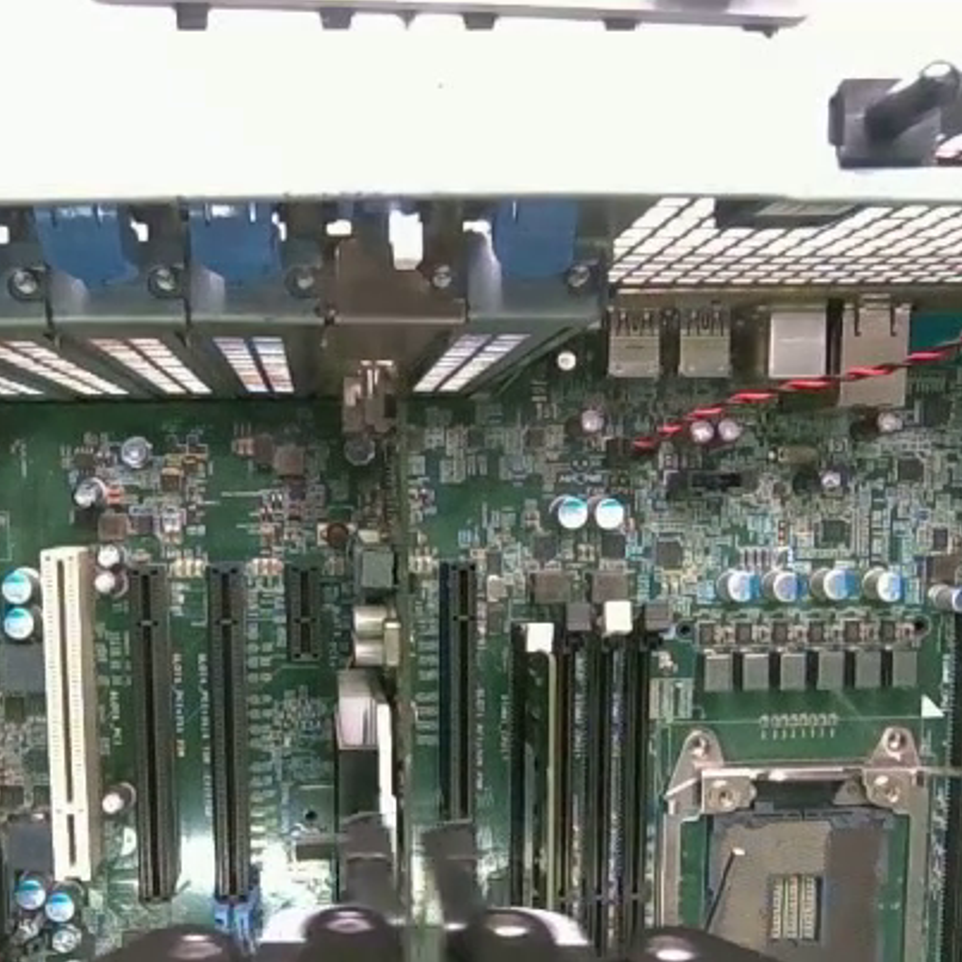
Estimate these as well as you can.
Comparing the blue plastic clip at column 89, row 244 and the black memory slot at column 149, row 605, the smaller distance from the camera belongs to the blue plastic clip.
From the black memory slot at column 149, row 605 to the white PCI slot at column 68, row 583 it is 2 cm.
